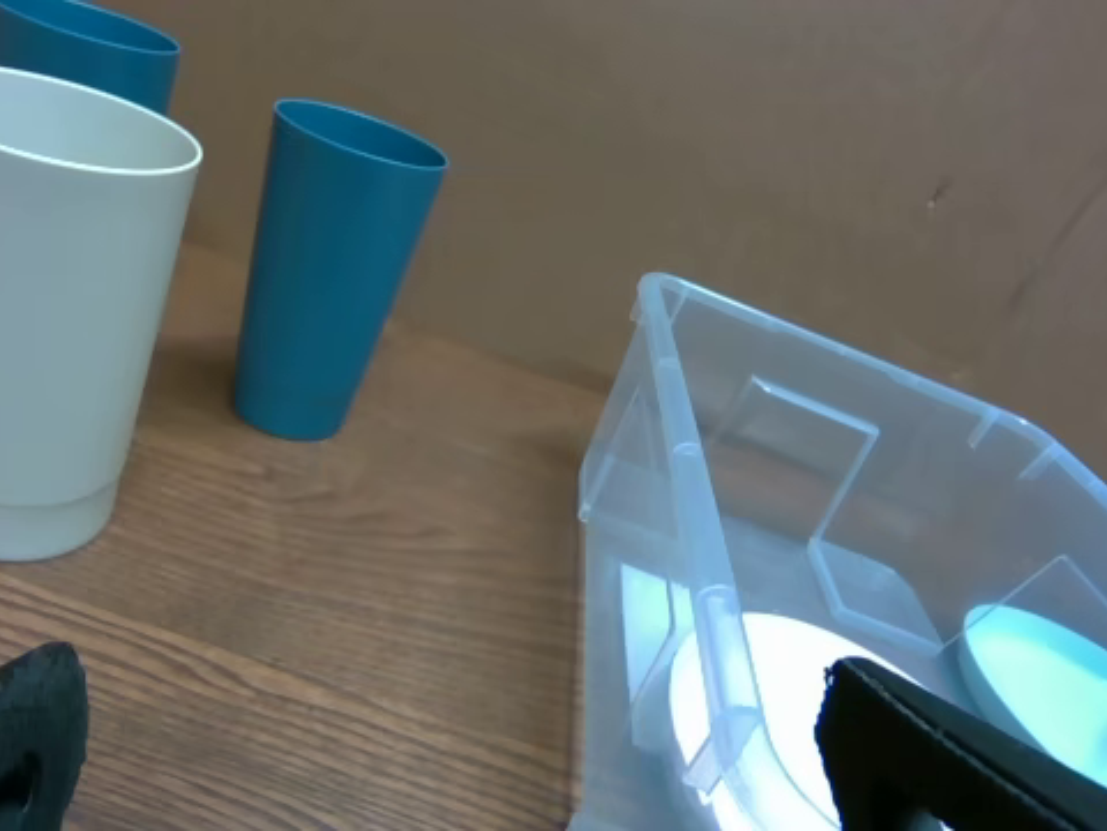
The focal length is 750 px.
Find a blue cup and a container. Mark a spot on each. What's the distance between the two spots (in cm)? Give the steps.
Blue cup: pixel (351, 183), depth ≈ 34.0 cm
Container: pixel (833, 515), depth ≈ 49.8 cm
Offset across the image ≈ 34.4 cm
Depth offset = 49.8 - 34.0 = 15.8 cm
Straight-line distance = √(offset across the image² + depth offset²) = √(34.4² + 15.8²) = 37.9 cm
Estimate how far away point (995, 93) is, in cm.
49.8
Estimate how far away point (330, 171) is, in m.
0.338
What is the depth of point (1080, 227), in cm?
53.4
